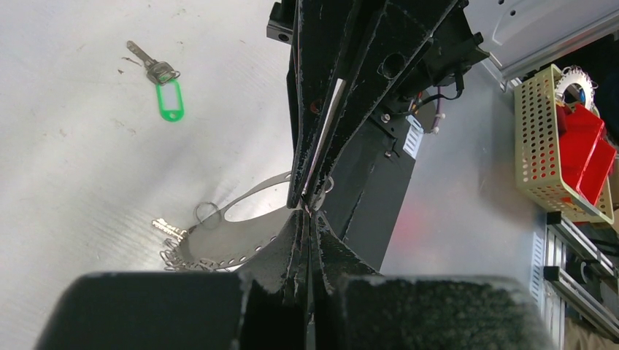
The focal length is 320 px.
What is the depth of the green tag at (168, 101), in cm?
30.7
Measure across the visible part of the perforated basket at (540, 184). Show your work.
Physical span: about 31.5 cm
Edge pixels: (519, 85), (579, 221)
Span in pixels = sqrt((579 - 519)^2 + (221 - 85)^2) = 149 px
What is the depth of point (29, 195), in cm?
24.2
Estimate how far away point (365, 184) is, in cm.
42.2
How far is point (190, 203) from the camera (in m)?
0.300
